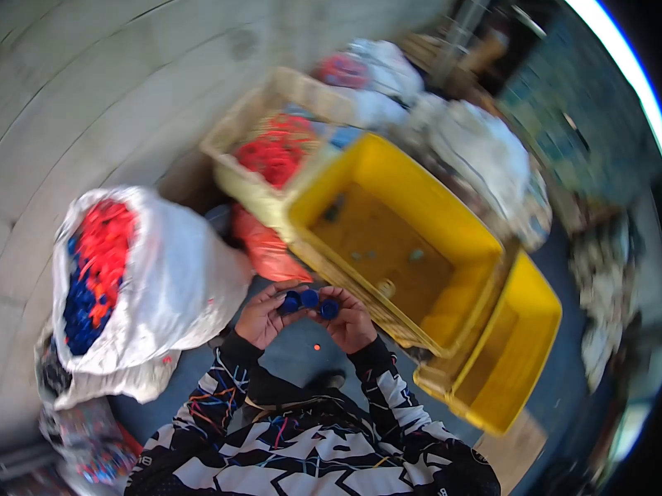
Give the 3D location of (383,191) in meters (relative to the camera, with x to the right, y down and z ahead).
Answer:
(0.198, -0.206, 0.912)

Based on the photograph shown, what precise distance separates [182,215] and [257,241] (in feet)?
1.732

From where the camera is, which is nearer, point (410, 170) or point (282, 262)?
point (410, 170)

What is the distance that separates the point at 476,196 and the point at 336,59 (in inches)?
43.57

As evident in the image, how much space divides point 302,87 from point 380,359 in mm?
1032

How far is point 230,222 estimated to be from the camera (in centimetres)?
123.7

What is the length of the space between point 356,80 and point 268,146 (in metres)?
0.850

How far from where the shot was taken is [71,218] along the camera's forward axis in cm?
41.7

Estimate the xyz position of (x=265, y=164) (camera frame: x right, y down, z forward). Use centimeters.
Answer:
(-24.1, -31.4, 89.3)

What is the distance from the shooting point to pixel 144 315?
0.483 meters

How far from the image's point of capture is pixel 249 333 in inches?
14.73

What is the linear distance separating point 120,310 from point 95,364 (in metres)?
0.204

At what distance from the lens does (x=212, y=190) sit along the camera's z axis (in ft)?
3.744

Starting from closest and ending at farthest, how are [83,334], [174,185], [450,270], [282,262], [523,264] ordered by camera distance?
[83,334] → [523,264] → [174,185] → [450,270] → [282,262]

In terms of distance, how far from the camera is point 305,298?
42.6cm

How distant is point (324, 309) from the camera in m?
0.438

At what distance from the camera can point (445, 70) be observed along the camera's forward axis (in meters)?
1.997

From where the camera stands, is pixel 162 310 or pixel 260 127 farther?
pixel 260 127

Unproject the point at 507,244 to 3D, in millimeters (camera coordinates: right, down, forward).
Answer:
(793, -15, 927)

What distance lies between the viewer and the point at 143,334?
48.0 centimetres

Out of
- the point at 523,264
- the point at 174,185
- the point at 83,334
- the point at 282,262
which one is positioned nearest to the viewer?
the point at 83,334

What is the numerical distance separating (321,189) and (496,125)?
2.638ft
